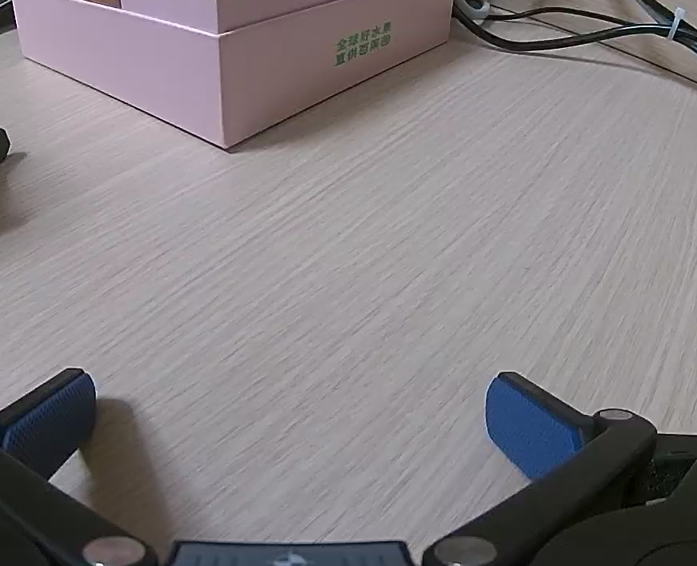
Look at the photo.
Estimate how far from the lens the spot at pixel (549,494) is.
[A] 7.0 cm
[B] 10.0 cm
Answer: [A]
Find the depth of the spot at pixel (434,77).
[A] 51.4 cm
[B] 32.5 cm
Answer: [B]
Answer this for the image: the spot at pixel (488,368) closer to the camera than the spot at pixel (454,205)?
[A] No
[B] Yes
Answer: [B]
